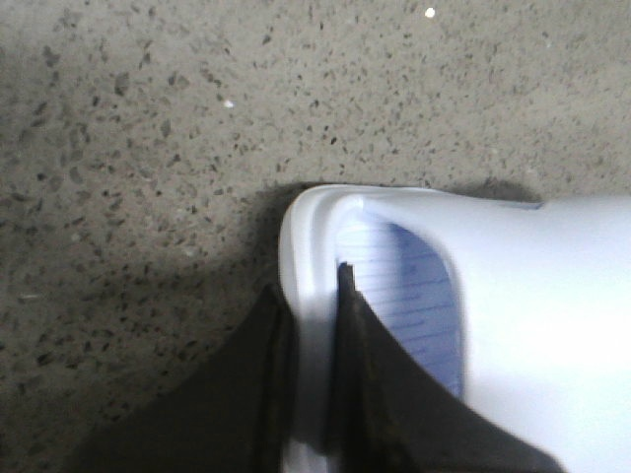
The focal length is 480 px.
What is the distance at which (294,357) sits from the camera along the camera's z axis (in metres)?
0.112

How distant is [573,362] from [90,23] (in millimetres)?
170

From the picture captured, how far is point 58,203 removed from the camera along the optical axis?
4.35 inches

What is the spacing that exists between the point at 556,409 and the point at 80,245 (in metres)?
0.151

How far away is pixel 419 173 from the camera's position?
173 millimetres

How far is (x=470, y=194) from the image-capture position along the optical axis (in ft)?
0.610

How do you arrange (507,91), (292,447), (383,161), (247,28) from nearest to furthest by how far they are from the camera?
(292,447) < (247,28) < (383,161) < (507,91)

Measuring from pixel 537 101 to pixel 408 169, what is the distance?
8.8cm

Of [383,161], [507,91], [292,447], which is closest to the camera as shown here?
[292,447]

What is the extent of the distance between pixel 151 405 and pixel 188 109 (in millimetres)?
84

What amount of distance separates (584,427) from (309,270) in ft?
0.382

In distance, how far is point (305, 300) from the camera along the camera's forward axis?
11.6 centimetres

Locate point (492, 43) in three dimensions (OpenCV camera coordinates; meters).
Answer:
(0.074, -0.071, 0.203)

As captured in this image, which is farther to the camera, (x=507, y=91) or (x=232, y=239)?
(x=507, y=91)

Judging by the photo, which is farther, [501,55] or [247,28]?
[501,55]

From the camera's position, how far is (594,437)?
166 millimetres

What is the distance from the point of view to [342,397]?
0.097 metres

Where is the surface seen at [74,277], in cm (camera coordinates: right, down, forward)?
(-5.5, 1.4, 11.1)

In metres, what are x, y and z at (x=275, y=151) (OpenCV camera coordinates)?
(-0.012, -0.019, 0.142)

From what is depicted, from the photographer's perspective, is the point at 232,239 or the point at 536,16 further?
the point at 536,16

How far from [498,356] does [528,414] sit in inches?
0.98

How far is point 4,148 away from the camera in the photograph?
10.6 centimetres

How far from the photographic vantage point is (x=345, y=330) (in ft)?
0.339
